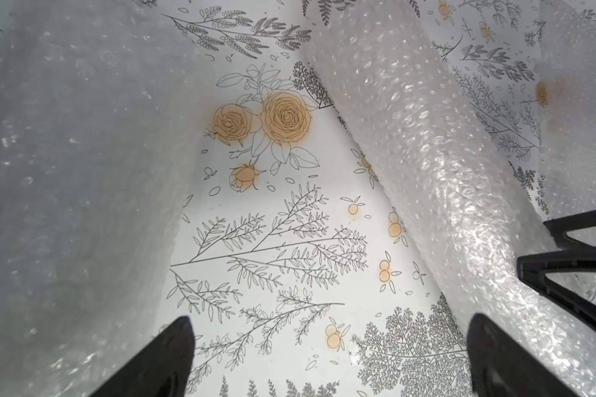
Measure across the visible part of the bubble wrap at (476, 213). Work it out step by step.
True size ≈ 8.0 cm
Edge pixels: (418, 248), (521, 188)
Apparent size = √((521 − 418)² + (248 − 188)²) = 119 px
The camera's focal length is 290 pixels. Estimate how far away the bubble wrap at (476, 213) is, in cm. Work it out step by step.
Depth = focal length × true size ÷ apparent size = 290 × 8.0 ÷ 119 = 19.5 cm
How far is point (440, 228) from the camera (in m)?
0.197
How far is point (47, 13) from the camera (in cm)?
11.5
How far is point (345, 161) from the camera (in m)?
0.242
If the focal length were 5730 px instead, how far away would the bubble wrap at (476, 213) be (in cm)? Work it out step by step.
Depth = focal length × true size ÷ apparent size = 5730 × 8.0 ÷ 119 = 385.2 cm
